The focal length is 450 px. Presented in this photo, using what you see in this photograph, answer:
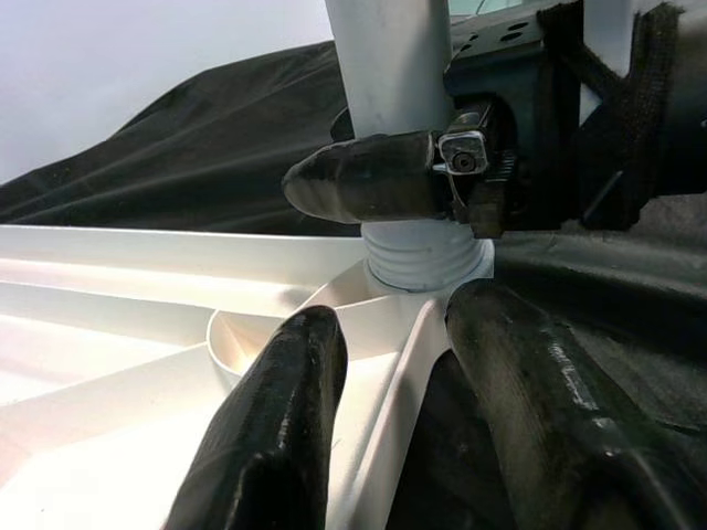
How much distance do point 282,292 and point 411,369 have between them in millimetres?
103

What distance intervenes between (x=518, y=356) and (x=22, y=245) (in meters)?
0.351

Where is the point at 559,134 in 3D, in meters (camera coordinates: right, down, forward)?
(0.049, -0.032, 0.109)

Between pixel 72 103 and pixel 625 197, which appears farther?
pixel 72 103

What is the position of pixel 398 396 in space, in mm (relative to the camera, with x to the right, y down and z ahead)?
(12, 39, 130)

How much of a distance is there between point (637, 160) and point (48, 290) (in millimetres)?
276

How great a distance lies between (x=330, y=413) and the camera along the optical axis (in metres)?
0.077

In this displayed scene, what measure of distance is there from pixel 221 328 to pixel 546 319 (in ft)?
0.452

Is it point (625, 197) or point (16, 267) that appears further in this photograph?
point (16, 267)

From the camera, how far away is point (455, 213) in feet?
0.411

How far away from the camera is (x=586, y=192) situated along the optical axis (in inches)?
4.34

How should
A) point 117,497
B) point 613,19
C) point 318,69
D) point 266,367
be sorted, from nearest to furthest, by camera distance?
1. point 266,367
2. point 613,19
3. point 117,497
4. point 318,69

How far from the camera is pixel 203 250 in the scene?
0.238 metres

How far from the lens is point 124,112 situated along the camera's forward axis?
52.3 centimetres

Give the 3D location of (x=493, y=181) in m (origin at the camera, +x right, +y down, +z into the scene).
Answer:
(0.034, -0.021, 0.113)

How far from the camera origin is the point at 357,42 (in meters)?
0.122

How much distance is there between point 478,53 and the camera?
0.362ft

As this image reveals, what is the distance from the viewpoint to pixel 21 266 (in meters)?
0.314

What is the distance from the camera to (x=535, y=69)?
10.1 centimetres

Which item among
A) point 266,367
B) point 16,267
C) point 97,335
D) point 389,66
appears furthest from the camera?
point 16,267

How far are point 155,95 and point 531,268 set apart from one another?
511 millimetres

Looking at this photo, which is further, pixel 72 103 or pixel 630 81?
pixel 72 103

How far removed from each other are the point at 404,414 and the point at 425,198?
67 mm
